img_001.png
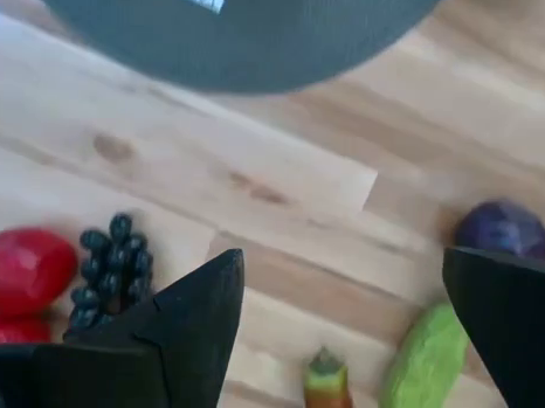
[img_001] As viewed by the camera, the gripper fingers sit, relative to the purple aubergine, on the left.
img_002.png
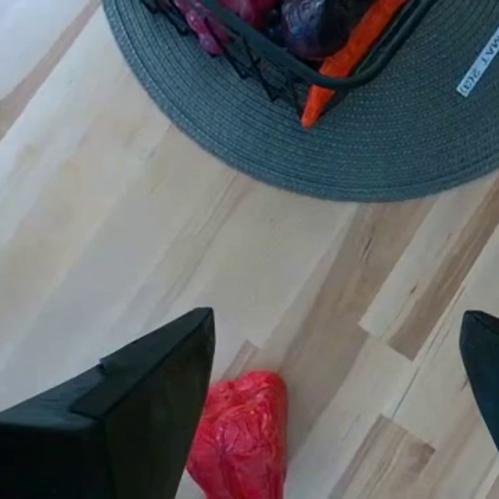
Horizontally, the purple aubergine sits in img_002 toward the right.
